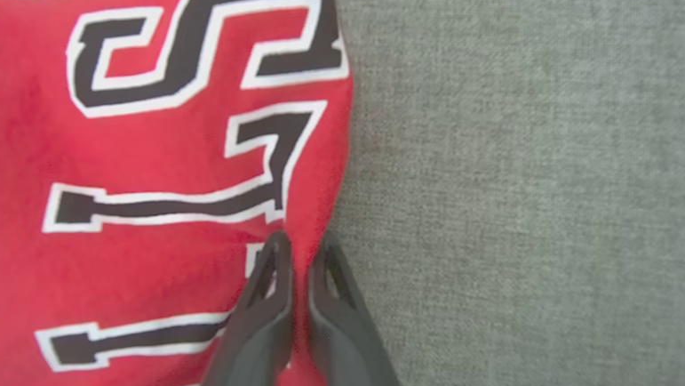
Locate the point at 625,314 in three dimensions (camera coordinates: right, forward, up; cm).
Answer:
(5.9, 9.2, -2.5)

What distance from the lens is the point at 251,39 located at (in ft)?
0.28

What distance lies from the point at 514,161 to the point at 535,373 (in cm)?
4.6

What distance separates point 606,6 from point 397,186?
0.187 ft

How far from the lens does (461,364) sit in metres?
0.10

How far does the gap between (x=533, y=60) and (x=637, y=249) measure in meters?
0.04

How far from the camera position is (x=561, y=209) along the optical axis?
0.307ft

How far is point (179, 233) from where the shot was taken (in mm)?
93

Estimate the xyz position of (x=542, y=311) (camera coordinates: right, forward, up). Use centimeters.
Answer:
(4.2, 9.5, -2.5)

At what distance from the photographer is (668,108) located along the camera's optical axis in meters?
0.09

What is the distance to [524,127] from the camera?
94mm

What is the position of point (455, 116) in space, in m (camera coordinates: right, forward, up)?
(0.024, 0.096, 0.016)

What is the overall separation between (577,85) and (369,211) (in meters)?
0.05

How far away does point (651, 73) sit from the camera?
9.2 centimetres

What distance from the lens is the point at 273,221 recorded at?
0.303ft

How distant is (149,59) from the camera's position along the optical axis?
0.09 meters

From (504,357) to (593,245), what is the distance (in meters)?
0.03
